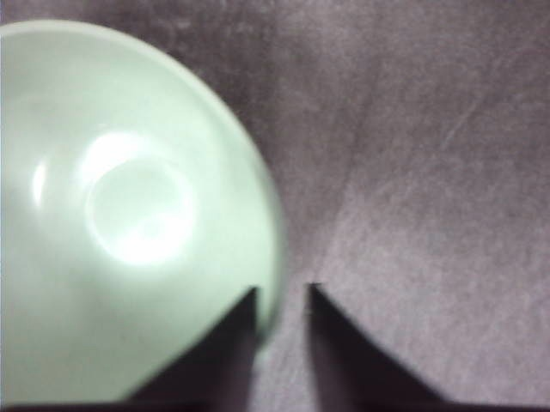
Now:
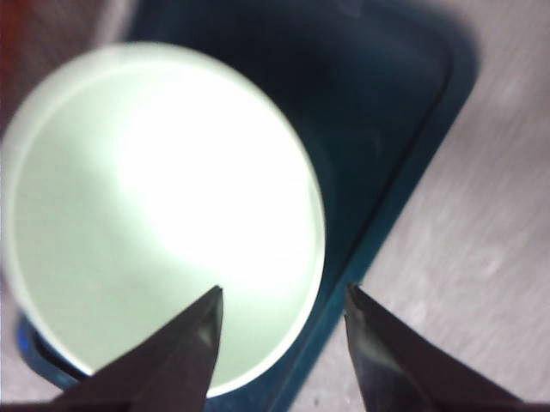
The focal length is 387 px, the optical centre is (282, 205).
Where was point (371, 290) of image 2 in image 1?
[9, 199]
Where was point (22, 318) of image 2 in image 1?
out of view
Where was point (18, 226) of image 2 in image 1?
out of view
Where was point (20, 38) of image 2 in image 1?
out of view
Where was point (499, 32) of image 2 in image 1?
out of view
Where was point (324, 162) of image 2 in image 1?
out of view
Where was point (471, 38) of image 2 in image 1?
out of view
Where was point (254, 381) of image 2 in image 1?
out of view
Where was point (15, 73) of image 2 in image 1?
out of view
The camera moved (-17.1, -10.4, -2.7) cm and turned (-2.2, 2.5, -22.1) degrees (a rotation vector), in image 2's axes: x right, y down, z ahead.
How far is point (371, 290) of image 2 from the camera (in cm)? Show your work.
Same point in image 1: (9, 199)
Lens distortion: small
Without the rotation = (9, 199) rotated by (2.2, -2.5, 22.1) degrees = (8, 74)
Shift in x = 8 - 371 = -363 px
Pixels from centre = 8 - 282 = -274 px
Depth = (focal length * move right - pixels from centre * move ahead) / shift = (387 * (-17.1) - (-274) * (-2.7)) / (-363) = (-6617.7 - 739.8) / (-363) = -7357.5 / (-363) = 20.3 cm
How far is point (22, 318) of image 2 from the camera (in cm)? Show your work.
Same point in image 1: out of view, so can't triangulate
Depth by eye ~ 23.2 cm
